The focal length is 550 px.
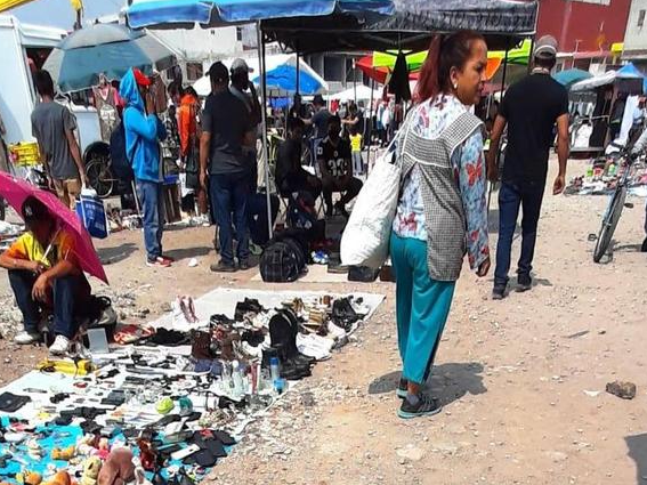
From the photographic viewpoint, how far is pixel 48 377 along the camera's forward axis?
4.07 m

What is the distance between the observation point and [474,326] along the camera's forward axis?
4777 mm

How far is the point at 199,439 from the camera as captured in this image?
126 inches

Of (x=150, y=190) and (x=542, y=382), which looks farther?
(x=150, y=190)

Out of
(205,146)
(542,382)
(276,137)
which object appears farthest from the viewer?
(276,137)

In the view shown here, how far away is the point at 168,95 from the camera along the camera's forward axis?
12.7m

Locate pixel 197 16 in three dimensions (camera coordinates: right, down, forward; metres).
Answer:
(-1.24, -2.23, 5.45)

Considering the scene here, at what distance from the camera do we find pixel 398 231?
318 cm

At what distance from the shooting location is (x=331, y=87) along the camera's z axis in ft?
112

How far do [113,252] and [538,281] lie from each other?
18.0ft

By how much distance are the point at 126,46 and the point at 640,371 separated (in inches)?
405

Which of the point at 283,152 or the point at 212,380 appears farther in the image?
the point at 283,152

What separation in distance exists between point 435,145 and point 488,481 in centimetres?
176

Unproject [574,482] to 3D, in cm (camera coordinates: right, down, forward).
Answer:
(126, 120, 280)

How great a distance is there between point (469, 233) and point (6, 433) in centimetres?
304

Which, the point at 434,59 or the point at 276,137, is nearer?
the point at 434,59

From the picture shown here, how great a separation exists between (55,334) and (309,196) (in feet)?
12.2

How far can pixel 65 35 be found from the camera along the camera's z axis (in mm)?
11643

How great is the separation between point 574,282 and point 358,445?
3662 millimetres

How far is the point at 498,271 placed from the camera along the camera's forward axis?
210 inches

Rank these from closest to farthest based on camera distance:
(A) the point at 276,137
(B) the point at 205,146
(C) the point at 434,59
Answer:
1. (C) the point at 434,59
2. (B) the point at 205,146
3. (A) the point at 276,137

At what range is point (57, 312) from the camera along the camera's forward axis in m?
4.43

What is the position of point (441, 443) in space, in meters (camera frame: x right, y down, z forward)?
(0.67, 1.15, 3.17)
